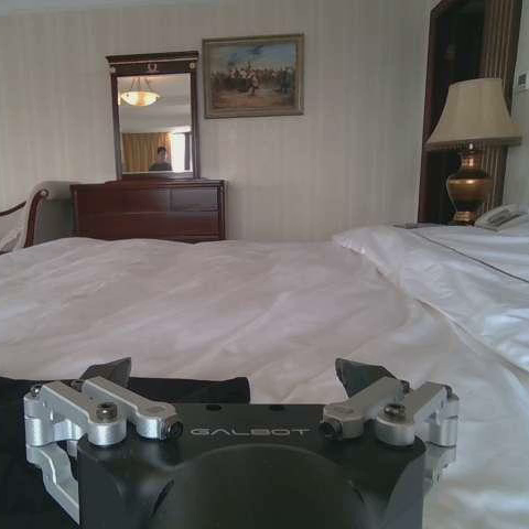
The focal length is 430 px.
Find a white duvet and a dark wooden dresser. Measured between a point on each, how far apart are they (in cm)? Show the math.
White duvet: at (416, 303), depth ≈ 78.5 cm
Dark wooden dresser: at (171, 209), depth ≈ 323.9 cm
Gap across the image ≈ 85.1 cm
Depth gap = 323.9 − 78.5 = 245.4 cm
Distance = √(gap across the image² + depth gap²) = √(85.1² + 245.4²) = 259.7 cm
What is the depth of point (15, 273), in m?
1.135
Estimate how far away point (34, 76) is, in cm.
360.8
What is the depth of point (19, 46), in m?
3.571
